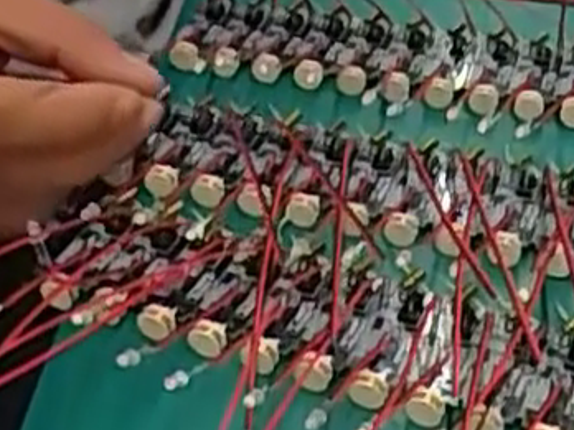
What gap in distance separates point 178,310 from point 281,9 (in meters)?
0.16

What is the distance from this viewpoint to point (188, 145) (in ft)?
1.24

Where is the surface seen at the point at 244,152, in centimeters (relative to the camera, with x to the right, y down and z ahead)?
(-1.3, -2.0, 37.4)

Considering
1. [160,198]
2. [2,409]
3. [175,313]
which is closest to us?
[175,313]

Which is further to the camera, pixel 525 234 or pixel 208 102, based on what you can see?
pixel 208 102

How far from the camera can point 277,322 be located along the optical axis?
317 mm

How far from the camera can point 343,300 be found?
32.2cm

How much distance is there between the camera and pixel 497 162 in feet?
1.17

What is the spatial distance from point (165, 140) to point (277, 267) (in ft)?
0.25

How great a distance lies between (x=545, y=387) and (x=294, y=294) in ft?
0.24

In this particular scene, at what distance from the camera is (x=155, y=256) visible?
341mm

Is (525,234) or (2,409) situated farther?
(2,409)

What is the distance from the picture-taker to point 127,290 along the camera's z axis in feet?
1.07

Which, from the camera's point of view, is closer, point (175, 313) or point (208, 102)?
point (175, 313)

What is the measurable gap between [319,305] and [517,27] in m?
0.16

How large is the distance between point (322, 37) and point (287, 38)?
0.043 feet

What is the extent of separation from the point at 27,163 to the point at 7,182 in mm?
15

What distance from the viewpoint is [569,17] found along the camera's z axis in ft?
1.38

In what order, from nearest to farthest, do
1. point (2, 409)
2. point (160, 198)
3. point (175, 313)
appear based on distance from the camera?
point (175, 313)
point (160, 198)
point (2, 409)

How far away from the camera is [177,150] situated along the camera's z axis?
14.81 inches

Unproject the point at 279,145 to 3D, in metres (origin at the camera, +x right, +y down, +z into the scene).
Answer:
(-0.002, -0.023, 0.376)

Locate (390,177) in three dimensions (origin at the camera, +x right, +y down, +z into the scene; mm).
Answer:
(33, -12, 362)

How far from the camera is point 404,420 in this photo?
294 mm
